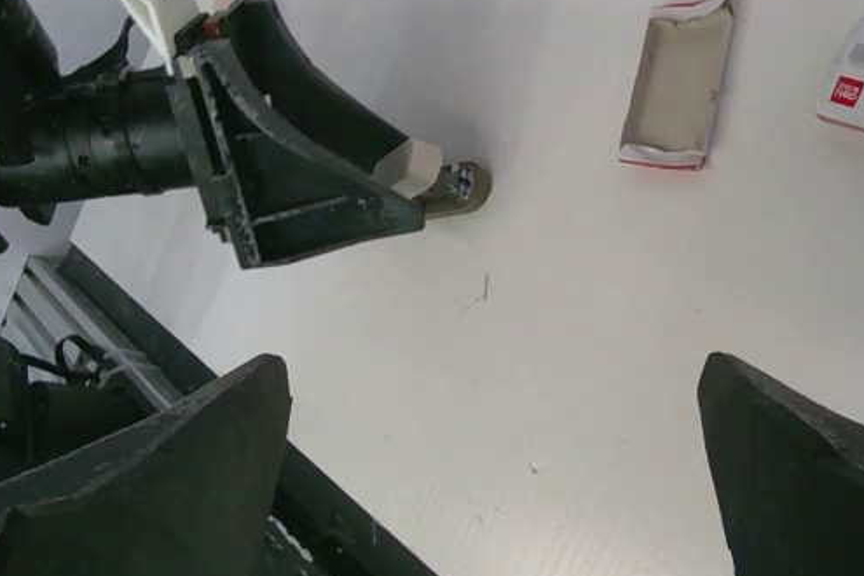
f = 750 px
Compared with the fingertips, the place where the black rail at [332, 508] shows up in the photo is lower.
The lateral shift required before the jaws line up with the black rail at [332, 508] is 9.1 centimeters left.
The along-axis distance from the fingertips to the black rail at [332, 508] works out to 8.2 centimeters.
